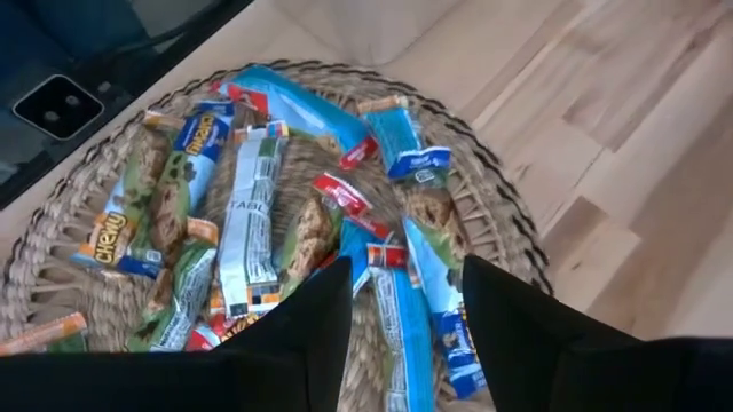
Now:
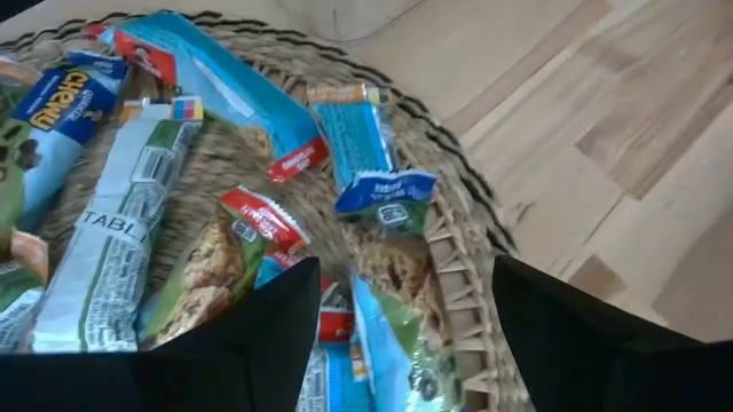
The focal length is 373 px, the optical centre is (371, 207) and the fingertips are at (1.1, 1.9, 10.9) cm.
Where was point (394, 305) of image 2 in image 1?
[432, 234]
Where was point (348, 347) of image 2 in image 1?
[406, 269]
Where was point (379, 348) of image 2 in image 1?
[426, 262]
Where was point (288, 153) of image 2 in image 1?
[350, 150]
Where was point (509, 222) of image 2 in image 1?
[513, 179]
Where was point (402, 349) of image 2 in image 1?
[440, 260]
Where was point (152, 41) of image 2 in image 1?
[253, 88]
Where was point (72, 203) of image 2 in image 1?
[214, 200]
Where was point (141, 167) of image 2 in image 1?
[258, 170]
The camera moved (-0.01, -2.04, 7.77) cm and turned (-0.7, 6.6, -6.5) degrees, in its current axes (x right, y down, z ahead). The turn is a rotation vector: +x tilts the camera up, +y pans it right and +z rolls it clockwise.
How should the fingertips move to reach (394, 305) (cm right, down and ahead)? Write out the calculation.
Match in image 1: (432, 234)
Lens distortion: small
Corrected for the turn = (432, 234) rotated by (0.7, -6.6, 6.5) degrees = (385, 233)
Shift in y = 233 - 305 = -72 px
Pixels from centre = 233 - 207 = 26 px
Depth = (focal length × move down - pixels from centre × move ahead) / shift = (373 × (-2.04) - 26 × 7.77) / (-72) = (-760.92 - 202.02) / (-72) = -962.94 / (-72) = 13.4 cm
Right of the camera = (x - centre x) × depth / focal length = (394 - 371) × 13.4 / 373 = 0.8 cm
Down from the camera = (y - centre y) × depth / focal length = (305 - 207) × 13.4 / 373 = 3.5 cm
Offset = (right, down, depth) - fingertips = (0.8, 3.5, 13.4) - (1.1, 1.9, 10.9) = (-0.3, 1.6, 2.5) cm
Would the fingertips close on that exact spot? no
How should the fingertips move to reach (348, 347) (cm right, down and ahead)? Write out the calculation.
Match in image 1: (406, 269)
Lens distortion: small
Corrected for the turn = (406, 269) rotated by (0.7, -6.6, 6.5) degrees = (356, 265)
Shift in y = 265 - 347 = -82 px
Pixels from centre = 265 - 207 = 58 px
Depth = (focal length × move down - pixels from centre × move ahead) / shift = (373 × (-2.04) - 58 × 7.77) / (-82) = (-760.92 - 450.66) / (-82) = -1211.58 / (-82) = 14.8 cm
Right of the camera = (x - centre x) × depth / focal length = (348 - 371) × 14.8 / 373 = -0.9 cm
Down from the camera = (y - centre y) × depth / focal length = (347 - 207) × 14.8 / 373 = 5.6 cm
Offset = (right, down, depth) - fingertips = (-0.9, 5.6, 14.8) - (1.1, 1.9, 10.9) = (-2.0, 3.7, 3.9) cm
Would the fingertips close on that exact spot? no
